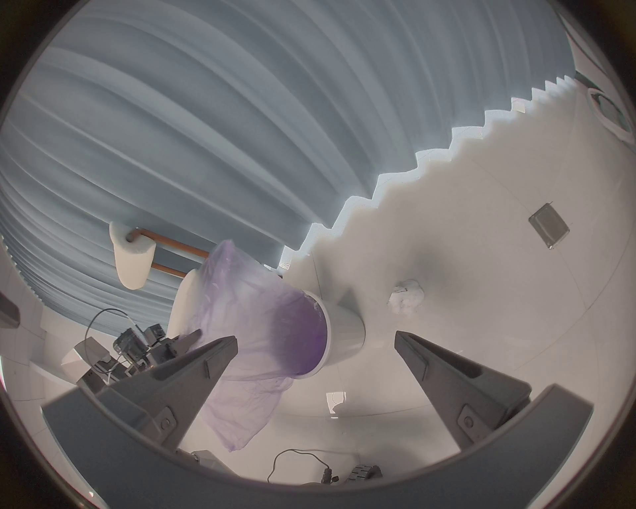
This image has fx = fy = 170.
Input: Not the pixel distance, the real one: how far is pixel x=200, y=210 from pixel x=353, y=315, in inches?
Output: Around 26.8 inches, point to point.
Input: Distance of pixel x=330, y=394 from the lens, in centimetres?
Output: It's 49.5 centimetres away.
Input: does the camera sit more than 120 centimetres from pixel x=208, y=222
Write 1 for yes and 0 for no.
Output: 0
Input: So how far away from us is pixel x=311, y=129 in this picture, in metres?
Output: It's about 0.424 metres away.
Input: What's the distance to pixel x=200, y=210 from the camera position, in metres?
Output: Maybe 0.584 metres.
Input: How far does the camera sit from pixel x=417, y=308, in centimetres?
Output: That's 43.1 centimetres.
